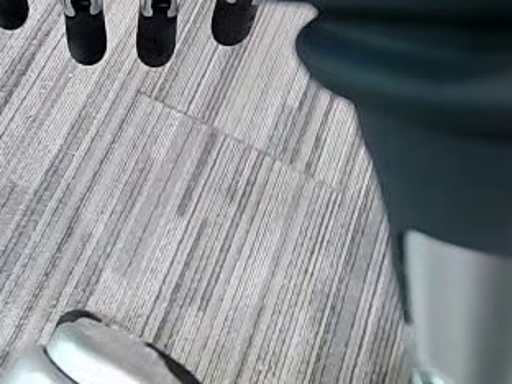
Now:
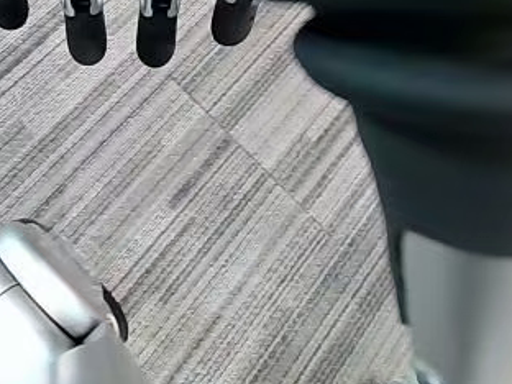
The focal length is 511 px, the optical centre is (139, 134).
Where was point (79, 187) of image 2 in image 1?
[86, 225]
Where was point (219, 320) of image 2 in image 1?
[263, 310]
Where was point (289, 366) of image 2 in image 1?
[349, 334]
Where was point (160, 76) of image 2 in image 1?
[129, 96]
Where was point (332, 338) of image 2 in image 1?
[381, 293]
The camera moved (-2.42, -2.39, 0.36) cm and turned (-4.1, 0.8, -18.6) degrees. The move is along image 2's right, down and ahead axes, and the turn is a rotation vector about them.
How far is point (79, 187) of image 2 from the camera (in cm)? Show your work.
In image 1: (86, 225)
Lens distortion: small
Corrected for the turn = (86, 225) rotated by (4.1, -0.8, 18.6) degrees = (59, 166)
Parallax in y = 166 - 187 = -21 px
Pixels from centre = 166 - 134 = 32 px
Depth = (focal length * move down - pixels from centre * move ahead) / parallax = (511 * (-2.39) - 32 * 0.36) / (-21) = (-1221.29 - 11.52) / (-21) = -1232.81 / (-21) = 58.7 cm
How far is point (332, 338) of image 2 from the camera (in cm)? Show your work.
In image 1: (381, 293)
Lens distortion: small
Corrected for the turn = (381, 293) rotated by (4.1, -0.8, 18.6) degrees = (311, 319)
Parallax in x = 311 - 332 = -21 px
Pixels from centre = 311 - 139 = 172 px
Depth = (focal length * move right - pixels from centre * move ahead) / parallax = (511 * (-2.42) - 172 * 0.36) / (-21) = (-1236.62 - 61.92) / (-21) = -1298.54 / (-21) = 61.8 cm
